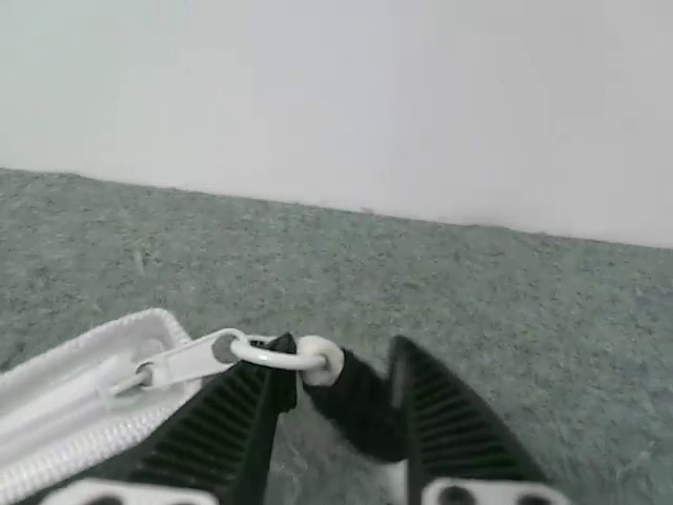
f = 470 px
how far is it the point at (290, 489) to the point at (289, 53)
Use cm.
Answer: 29.2 centimetres.
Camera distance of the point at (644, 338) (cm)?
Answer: 31.0 centimetres.
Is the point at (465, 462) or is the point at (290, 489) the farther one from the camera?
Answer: The point at (290, 489).
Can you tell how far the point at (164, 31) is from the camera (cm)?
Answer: 35.8 centimetres.
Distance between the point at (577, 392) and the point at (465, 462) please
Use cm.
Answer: 23.4 centimetres.
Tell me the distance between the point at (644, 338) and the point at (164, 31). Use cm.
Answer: 40.2 centimetres.
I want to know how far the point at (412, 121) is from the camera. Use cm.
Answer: 37.4 centimetres.
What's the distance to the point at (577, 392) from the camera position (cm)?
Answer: 28.1 centimetres.
